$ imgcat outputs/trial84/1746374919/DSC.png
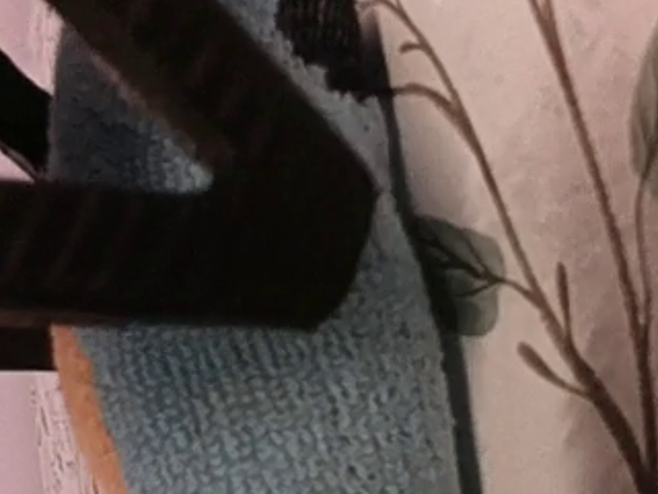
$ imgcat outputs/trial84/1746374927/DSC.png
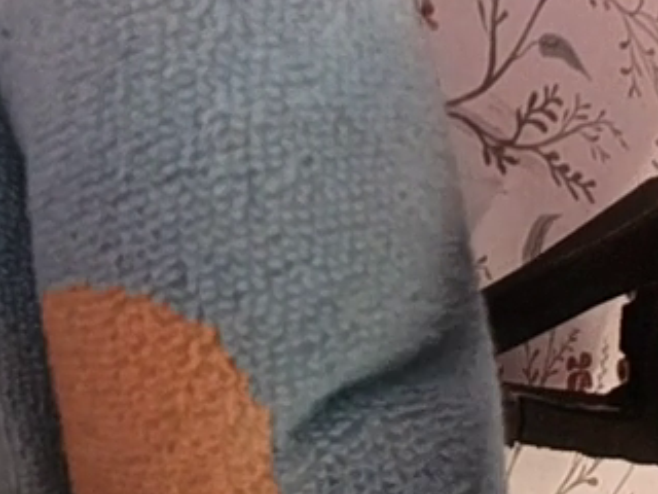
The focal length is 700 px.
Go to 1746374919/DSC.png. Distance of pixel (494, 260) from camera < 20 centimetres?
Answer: yes
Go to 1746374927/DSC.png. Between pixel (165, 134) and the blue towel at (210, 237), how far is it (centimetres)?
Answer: 1.0 centimetres
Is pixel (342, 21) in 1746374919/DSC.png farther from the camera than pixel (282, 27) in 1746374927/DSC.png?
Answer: yes
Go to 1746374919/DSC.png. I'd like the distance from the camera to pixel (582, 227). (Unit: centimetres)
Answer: 7.3 centimetres
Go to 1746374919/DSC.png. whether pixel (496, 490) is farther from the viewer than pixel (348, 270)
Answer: yes
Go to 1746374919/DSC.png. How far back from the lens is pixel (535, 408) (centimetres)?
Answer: 7.9 centimetres
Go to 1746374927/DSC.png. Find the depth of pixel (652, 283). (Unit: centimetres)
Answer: 13.5 centimetres
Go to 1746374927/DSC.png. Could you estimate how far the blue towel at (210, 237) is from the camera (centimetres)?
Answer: 6.4 centimetres
